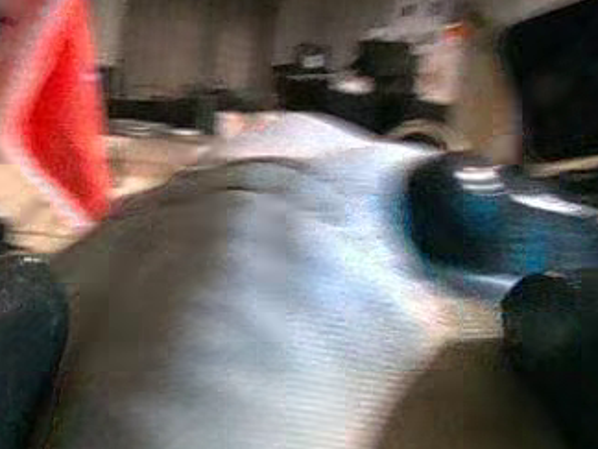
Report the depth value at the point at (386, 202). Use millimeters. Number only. 113
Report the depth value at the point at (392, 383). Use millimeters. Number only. 93
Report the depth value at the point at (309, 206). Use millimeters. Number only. 105
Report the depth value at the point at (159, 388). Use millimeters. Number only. 78
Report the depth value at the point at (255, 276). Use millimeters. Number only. 95
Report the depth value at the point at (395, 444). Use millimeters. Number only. 88
